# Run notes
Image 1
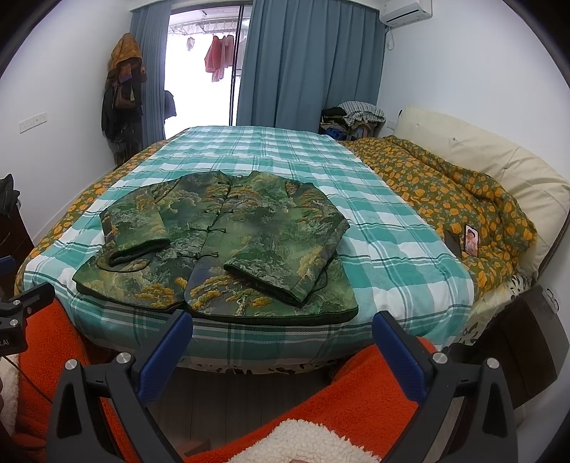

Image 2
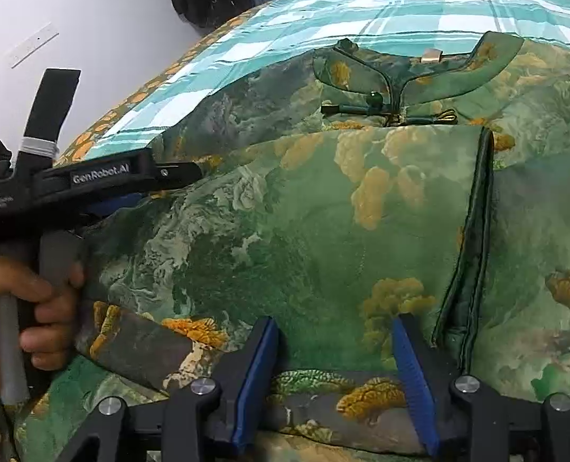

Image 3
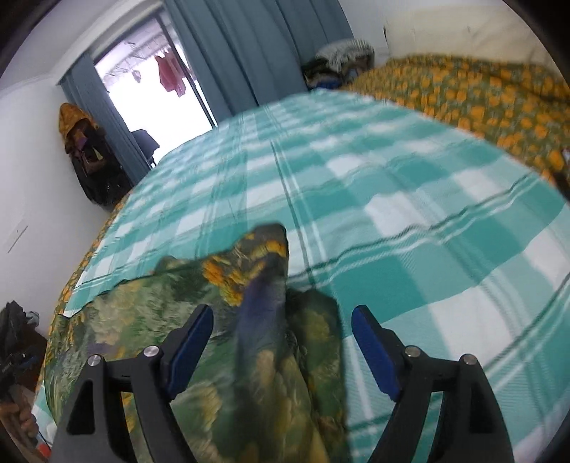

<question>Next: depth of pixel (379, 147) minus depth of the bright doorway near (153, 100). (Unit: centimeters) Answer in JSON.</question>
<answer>{"answer_cm": -189.8}</answer>
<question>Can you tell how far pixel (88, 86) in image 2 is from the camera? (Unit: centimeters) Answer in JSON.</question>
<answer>{"answer_cm": 147.6}</answer>
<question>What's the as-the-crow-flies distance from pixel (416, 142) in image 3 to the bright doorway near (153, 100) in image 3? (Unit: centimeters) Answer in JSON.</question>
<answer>{"answer_cm": 353.9}</answer>
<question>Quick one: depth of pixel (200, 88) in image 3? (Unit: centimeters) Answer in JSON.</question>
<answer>{"answer_cm": 166.3}</answer>
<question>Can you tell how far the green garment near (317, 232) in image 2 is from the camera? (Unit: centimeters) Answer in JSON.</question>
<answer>{"answer_cm": 11.9}</answer>
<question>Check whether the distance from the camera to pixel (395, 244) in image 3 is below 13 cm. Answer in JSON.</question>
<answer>{"answer": false}</answer>
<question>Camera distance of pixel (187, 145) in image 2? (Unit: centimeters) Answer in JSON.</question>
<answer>{"answer_cm": 24.2}</answer>
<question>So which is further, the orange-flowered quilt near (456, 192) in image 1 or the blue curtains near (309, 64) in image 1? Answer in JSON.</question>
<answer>{"answer": "blue curtains"}</answer>
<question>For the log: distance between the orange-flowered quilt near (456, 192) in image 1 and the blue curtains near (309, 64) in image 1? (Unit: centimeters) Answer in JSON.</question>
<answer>{"answer_cm": 220.8}</answer>
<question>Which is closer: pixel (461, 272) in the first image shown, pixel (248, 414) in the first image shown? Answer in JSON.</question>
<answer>{"answer": "pixel (461, 272) in the first image shown"}</answer>
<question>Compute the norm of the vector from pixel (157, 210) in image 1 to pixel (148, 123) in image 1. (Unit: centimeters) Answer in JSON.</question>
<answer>{"answer_cm": 253.1}</answer>
